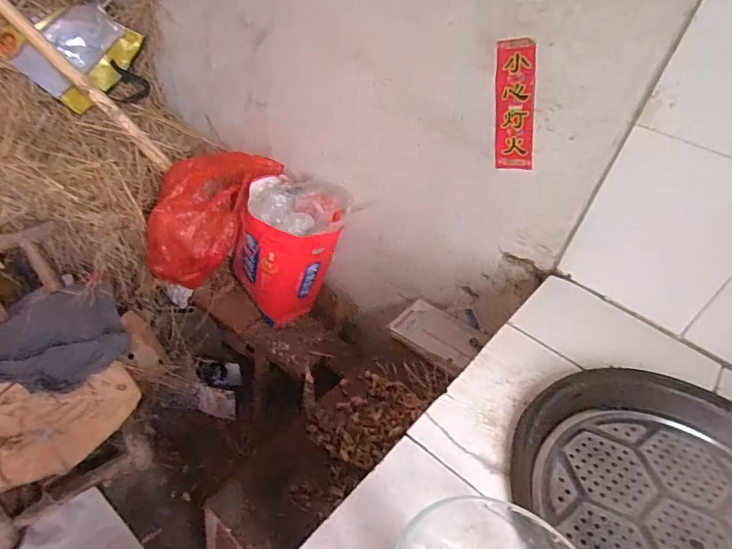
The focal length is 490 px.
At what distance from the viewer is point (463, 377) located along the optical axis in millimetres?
841

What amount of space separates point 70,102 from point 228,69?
0.490 m

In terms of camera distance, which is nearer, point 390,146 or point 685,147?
point 685,147

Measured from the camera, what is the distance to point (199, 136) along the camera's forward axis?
5.741 ft

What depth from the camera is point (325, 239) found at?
4.753ft

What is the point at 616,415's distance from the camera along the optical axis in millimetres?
890

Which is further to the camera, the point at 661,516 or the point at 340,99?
the point at 340,99

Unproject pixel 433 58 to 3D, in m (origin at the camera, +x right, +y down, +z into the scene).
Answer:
(0.148, -0.485, 1.123)

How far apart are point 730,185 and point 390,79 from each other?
726 millimetres

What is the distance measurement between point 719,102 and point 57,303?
4.945 ft

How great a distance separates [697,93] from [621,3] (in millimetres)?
194

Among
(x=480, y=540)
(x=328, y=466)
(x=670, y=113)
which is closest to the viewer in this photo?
(x=480, y=540)

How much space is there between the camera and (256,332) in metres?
1.630

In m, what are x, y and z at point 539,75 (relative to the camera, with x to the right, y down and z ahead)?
(0.332, -0.385, 0.990)

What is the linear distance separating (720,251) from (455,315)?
612 millimetres

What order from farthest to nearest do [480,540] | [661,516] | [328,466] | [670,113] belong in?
[328,466] > [670,113] > [661,516] > [480,540]

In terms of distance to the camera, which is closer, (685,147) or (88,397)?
(685,147)

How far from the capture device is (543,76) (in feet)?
3.238

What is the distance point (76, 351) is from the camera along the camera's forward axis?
1323mm

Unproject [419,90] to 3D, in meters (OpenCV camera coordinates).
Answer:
(0.124, -0.436, 1.183)

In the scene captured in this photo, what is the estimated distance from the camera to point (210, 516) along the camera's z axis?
0.922 m

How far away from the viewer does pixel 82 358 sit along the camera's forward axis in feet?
4.393

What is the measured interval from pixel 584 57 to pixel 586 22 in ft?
0.187
